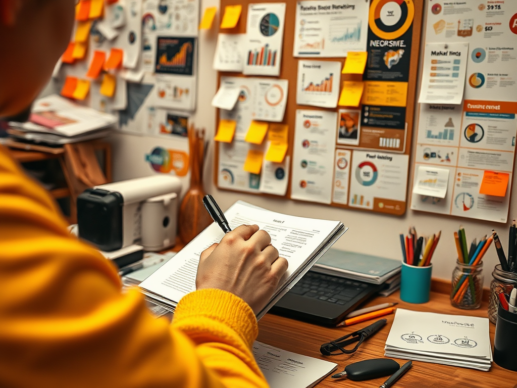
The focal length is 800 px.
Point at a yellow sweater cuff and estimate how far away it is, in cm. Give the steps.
Position in the image: (218, 312)
Edges: (179, 302), (256, 323)
Apparent size = √((256 - 179)² + (323 - 302)²) = 80 px
Physical size ≈ 9.4 cm
Distance from the camera = focal length · physical size / apparent size = 800 · 9.4 / 80 = 94.0 cm
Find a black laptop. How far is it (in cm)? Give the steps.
Position in the image: (324, 298)
Edges: (270, 309), (382, 288)
Apparent size = √((382 - 270)² + (309 - 288)²) = 114 px
Physical size ≈ 18.5 cm
Distance from the camera = focal length · physical size / apparent size = 800 · 18.5 / 114 = 129.8 cm
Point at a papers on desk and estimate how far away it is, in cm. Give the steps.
Position in the image: (282, 238)
Edges: (140, 284), (343, 225)
Apparent size = √((343 - 140)² + (284 - 225)²) = 211 px
Physical size ≈ 31.3 cm
Distance from the camera = focal length · physical size / apparent size = 800 · 31.3 / 211 = 118.7 cm
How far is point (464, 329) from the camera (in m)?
1.216
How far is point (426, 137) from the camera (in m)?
1.378
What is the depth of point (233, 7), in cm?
155.7
